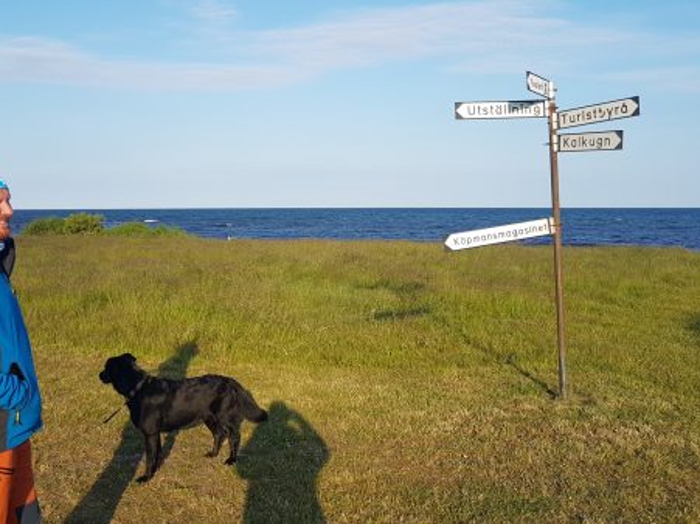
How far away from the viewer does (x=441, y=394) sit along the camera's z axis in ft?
28.2

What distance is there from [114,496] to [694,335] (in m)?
9.62

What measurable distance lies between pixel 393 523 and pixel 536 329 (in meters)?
7.77

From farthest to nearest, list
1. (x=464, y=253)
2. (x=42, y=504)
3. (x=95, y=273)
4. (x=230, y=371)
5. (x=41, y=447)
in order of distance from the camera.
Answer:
(x=464, y=253), (x=95, y=273), (x=230, y=371), (x=41, y=447), (x=42, y=504)

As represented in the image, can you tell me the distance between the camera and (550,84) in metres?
8.13

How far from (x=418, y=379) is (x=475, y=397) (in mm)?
1144

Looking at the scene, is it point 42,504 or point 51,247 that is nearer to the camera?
point 42,504

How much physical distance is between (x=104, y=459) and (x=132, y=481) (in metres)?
0.63

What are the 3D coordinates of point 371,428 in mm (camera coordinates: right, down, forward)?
(217, 1679, 7318)

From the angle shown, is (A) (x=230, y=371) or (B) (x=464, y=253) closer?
(A) (x=230, y=371)

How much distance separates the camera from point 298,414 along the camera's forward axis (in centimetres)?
782

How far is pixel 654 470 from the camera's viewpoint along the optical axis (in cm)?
618

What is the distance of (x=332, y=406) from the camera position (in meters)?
8.12

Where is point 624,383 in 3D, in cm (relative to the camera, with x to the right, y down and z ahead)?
(335, 149, 897)

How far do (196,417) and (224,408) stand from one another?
10.6 inches

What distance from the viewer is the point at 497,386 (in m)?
8.95

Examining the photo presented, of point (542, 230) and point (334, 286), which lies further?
point (334, 286)

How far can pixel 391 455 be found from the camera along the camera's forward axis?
6.65m

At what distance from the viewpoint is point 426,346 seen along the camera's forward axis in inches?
443

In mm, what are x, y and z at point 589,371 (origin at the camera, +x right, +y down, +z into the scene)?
(3129, 1435, 9618)

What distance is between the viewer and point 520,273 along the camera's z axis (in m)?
20.4

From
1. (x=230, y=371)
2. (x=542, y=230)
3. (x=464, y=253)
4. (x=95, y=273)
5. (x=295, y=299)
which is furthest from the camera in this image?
(x=464, y=253)

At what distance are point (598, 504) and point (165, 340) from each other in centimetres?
760
